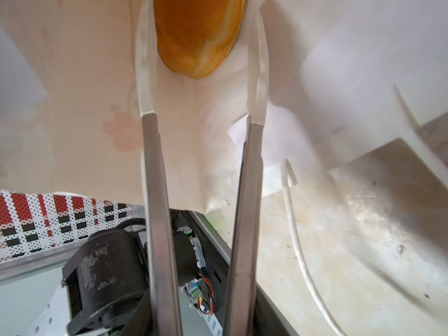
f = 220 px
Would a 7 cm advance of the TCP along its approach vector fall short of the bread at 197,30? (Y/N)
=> Y
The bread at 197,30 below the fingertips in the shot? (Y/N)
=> N
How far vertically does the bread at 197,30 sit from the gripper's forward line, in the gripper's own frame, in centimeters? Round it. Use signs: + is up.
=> 11
